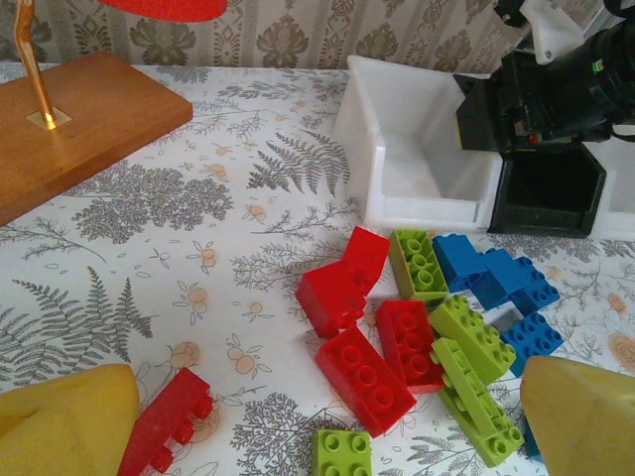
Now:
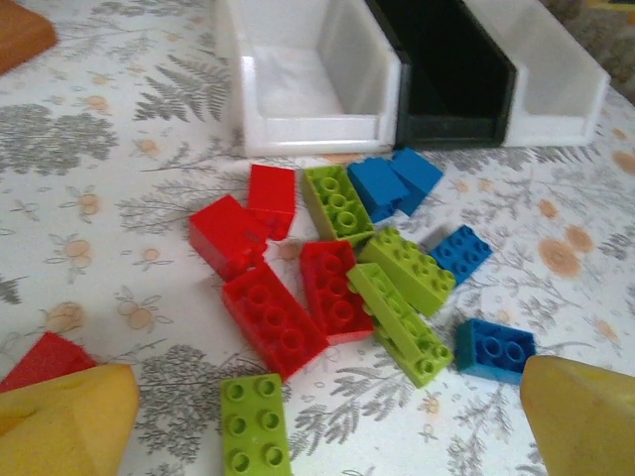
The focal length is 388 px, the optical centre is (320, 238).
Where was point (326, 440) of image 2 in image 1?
out of view
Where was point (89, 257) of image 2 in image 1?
[207, 304]
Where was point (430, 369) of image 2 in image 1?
[502, 450]
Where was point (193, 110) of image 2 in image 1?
[295, 182]
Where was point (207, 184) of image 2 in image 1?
[305, 250]
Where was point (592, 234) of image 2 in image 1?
out of view
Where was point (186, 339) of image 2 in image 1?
[282, 388]
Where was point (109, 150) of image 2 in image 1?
[226, 212]
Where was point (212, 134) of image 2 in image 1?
[310, 205]
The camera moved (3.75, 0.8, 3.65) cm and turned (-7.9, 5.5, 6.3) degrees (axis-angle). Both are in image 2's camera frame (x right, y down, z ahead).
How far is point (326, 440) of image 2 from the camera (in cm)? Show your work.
Same point in image 1: out of view, so can't triangulate
Depth by eye: about 21.4 cm
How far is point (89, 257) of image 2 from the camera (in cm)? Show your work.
Same point in image 1: (207, 304)
Lens distortion: small
Without the rotation = (207, 304) rotated by (7.9, -5.5, -6.3) degrees = (173, 265)
Disparity in x = 173 - 89 = 84 px
Pixels from centre = 173 - 320 = -147 px
Depth = (focal length * move right - pixels from centre * move ahead) / disparity = (388 * 3.75 - (-147) * 3.65) / 84 = (1455 - (-536.55)) / 84 = 1991.55 / 84 = 23.7 cm
